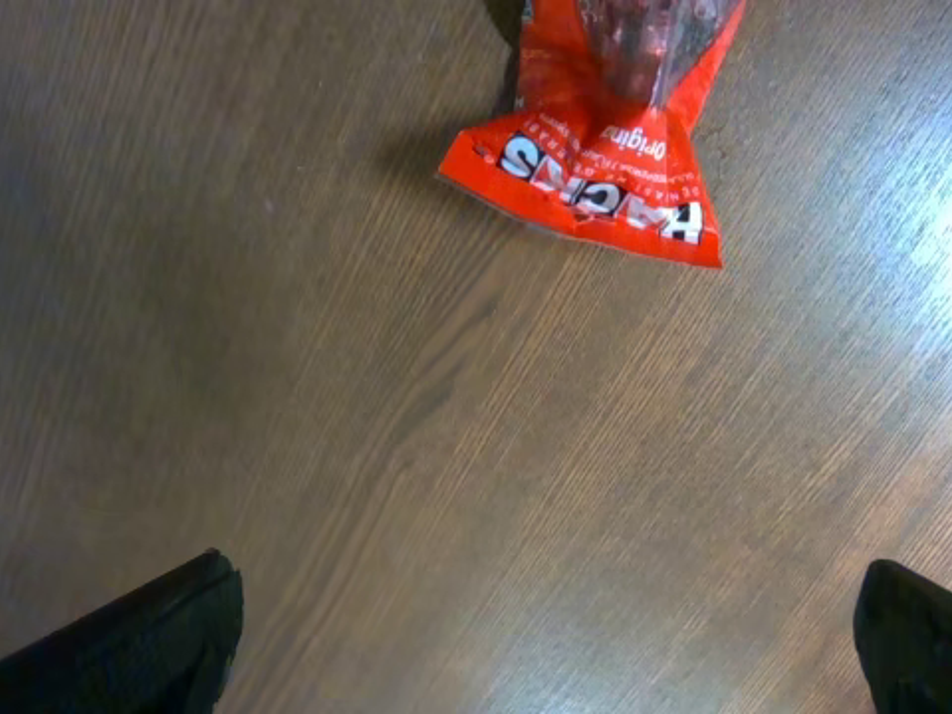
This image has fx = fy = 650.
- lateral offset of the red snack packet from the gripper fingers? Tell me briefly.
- Estimate: 1.2cm to the right.
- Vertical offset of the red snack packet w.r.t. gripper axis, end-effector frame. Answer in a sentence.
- That's 3.7cm up, gripper frame.
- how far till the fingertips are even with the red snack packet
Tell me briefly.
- Around 18.1cm forward.
